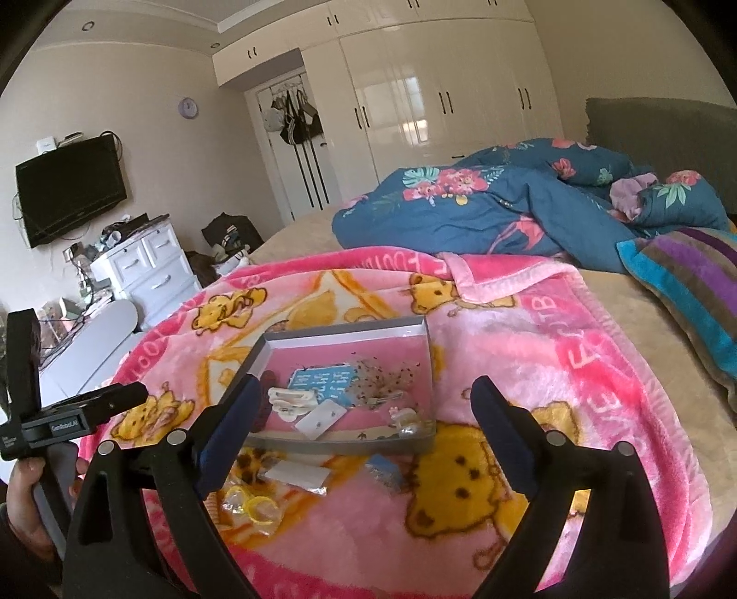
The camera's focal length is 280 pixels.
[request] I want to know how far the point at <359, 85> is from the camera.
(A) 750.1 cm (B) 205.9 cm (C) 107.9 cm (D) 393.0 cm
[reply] B
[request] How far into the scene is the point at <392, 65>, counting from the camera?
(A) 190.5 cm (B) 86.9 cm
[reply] A
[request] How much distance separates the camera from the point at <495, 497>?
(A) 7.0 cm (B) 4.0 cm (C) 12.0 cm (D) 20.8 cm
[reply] D
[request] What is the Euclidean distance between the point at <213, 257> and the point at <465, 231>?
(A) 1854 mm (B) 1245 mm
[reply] A
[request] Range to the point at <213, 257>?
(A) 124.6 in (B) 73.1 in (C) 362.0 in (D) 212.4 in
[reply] B
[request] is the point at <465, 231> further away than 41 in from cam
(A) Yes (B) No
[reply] B
